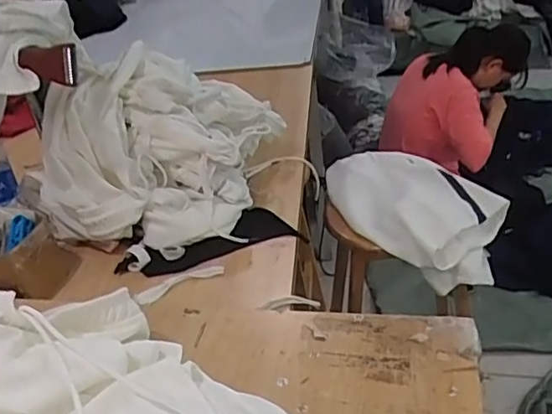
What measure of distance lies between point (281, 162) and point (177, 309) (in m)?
0.45

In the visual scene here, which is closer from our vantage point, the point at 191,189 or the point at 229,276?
the point at 229,276

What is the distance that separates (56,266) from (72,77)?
281 millimetres

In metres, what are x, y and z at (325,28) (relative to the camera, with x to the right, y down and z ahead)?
(0.182, -0.659, 2.176)

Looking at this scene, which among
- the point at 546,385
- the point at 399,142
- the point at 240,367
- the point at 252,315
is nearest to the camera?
the point at 240,367

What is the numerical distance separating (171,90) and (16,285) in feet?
1.28

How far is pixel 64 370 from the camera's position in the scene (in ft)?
1.77

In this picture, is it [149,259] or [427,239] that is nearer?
[149,259]

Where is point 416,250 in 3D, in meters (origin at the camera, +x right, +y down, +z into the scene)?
(0.244, 0.076, 1.024)

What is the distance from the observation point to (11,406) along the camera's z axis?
518mm

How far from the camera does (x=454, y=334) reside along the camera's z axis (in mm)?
638

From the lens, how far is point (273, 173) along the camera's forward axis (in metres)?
1.10

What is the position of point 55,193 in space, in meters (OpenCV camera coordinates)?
(-0.334, -0.021, 0.895)

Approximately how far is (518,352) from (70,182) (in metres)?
1.25

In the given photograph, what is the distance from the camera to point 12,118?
1417mm

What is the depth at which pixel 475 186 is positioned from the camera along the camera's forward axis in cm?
109.1

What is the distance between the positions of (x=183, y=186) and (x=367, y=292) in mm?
1034

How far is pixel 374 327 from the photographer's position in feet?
2.18

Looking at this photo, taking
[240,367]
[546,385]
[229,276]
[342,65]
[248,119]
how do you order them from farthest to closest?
[342,65]
[546,385]
[248,119]
[229,276]
[240,367]

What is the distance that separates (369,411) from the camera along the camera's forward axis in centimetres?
57.3

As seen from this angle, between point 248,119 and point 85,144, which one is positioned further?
point 248,119

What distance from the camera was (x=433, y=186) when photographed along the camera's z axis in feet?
3.66

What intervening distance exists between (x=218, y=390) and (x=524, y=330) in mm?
1372
